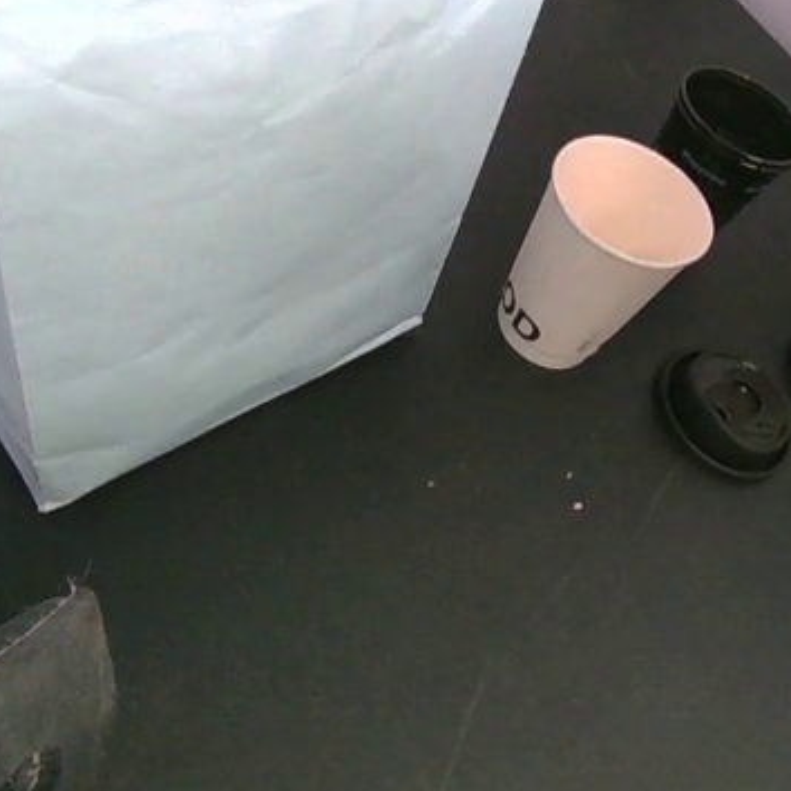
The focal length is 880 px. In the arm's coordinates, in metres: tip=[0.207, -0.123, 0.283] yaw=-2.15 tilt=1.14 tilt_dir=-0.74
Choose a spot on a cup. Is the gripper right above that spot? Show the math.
Cup: pixel (622, 220)
Spot straight below the gripper: below the picture
Offset right in the picture: about 0.158 m
Offset up in the picture: about 0.320 m
Picture right, in the arm's axes = (cos(yaw), sin(yaw)) = (cos(-2.15), sin(-2.15)) = (-0.547, -0.837)
Picture up, in the arm's axes = (-sin(yaw), cos(yaw)) = (0.837, -0.547)
Move = offset right * picture right + offset up * picture up = 0.158 * (-0.547, -0.837) + 0.320 * (0.837, -0.547) = (0.181, -0.307) m
Target = tip + move = (0.207, -0.123) + (0.181, -0.307) = (0.388, -0.430) m
Length of the move = sqrt(0.181^2 + (-0.307)^2) = 0.356 m
Lined up (within 0.02 m)? 0.356 >= 0.02, so no
